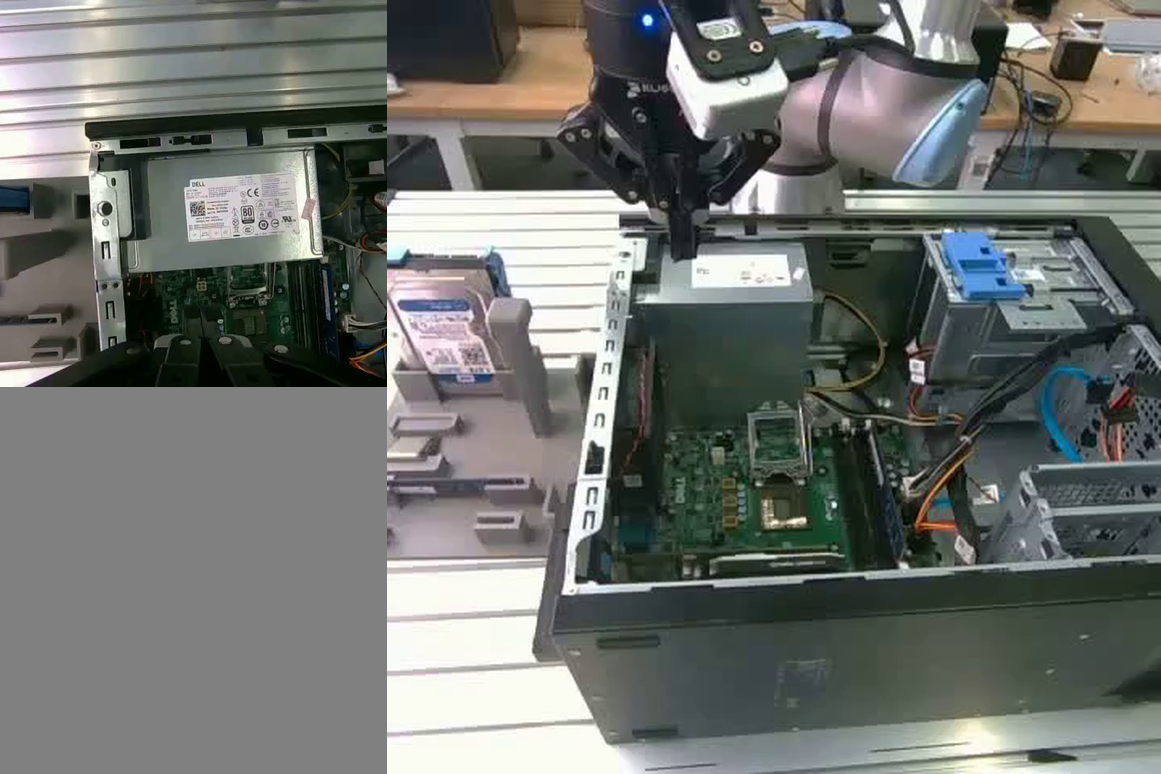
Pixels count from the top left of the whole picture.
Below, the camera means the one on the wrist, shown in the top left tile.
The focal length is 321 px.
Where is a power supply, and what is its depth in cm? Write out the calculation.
Location: (230, 209)
Endpoints: (131, 213), (318, 200)
Size in pixels = √((318 - 131)² + (213 - 200)²) = 187 px
Physical size ≈ 12.9 cm
Depth = focal length · physical size / size in pixels = 321 · 12.9 / 187 = 22.1 cm
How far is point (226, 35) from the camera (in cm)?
39.0
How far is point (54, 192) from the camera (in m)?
0.37
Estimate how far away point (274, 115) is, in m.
0.21
